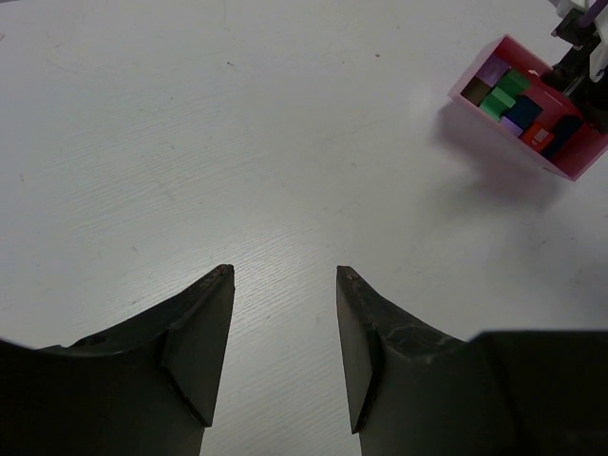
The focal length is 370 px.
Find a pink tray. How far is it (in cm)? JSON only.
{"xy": [587, 144], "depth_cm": 41.2}
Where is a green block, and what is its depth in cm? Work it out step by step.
Position in the image: (514, 83)
Edges: (504, 76), (523, 91)
Apparent size = sqrt((523 - 504)**2 + (91 - 76)**2) = 24 px
Physical size ~ 2.8 cm
Distance from the camera = focal length * physical size / apparent size = 370 * 2.8 / 24 = 43.2 cm
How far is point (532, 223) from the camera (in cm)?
45.7
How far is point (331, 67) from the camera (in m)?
0.491
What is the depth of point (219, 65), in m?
0.458
